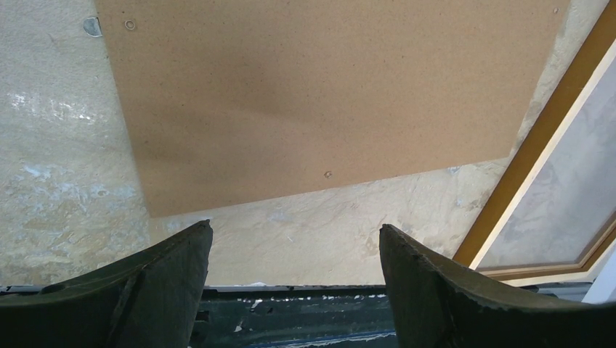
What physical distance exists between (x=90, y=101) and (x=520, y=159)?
342 millimetres

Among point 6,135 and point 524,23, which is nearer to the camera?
point 6,135

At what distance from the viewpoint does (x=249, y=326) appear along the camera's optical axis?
0.280m

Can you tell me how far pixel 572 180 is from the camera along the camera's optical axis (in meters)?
0.370

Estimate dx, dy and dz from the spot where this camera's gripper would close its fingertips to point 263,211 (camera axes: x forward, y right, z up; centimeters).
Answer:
(7.3, -2.7, 0.0)

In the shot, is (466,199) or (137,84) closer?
(137,84)

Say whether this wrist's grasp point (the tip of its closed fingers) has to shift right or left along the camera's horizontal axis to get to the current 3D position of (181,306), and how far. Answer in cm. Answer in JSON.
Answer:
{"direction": "left", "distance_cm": 3.9}

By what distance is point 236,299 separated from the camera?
258 millimetres

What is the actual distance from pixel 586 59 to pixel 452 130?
0.134 metres

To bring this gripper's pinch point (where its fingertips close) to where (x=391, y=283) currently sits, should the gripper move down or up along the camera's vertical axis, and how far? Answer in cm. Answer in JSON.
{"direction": "down", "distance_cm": 1.8}

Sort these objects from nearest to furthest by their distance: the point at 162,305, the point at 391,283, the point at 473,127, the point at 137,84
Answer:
the point at 162,305
the point at 391,283
the point at 137,84
the point at 473,127

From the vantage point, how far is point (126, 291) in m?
0.076

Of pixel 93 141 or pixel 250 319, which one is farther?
pixel 250 319

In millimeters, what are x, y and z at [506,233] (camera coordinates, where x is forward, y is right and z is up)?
(373, 234, -68)

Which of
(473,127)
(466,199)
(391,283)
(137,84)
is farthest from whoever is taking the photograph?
(466,199)

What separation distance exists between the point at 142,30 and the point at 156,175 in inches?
3.03

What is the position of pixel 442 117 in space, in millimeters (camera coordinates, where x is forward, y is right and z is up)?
(239, 100, 45)

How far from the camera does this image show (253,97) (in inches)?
6.94

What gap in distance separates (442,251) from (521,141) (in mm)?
135

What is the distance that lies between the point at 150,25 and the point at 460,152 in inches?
9.57

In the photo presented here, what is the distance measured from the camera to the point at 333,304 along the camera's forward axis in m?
0.313

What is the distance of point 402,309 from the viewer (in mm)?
110

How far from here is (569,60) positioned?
264mm

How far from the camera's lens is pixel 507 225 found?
365 millimetres

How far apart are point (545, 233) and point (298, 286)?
354mm

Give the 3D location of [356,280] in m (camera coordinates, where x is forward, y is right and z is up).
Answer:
(0.303, 0.042, -0.101)

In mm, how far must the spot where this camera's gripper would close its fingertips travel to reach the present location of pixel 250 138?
68
